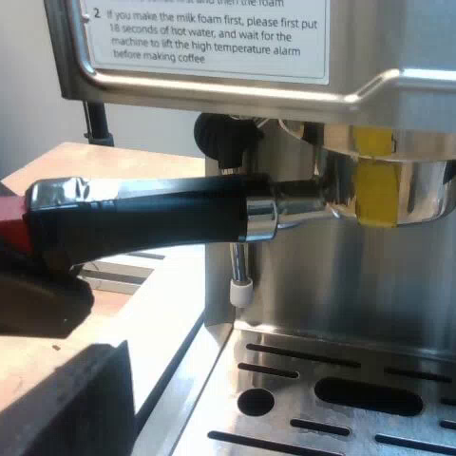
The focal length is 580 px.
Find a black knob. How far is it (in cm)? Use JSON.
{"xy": [224, 138], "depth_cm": 28.4}
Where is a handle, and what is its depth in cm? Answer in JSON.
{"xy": [148, 223], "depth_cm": 20.1}
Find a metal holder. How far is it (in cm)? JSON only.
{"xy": [414, 190], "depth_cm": 21.5}
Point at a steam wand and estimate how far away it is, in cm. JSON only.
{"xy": [238, 271], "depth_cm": 32.5}
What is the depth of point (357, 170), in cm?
21.5
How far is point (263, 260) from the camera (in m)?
0.328
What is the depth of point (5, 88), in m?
1.328
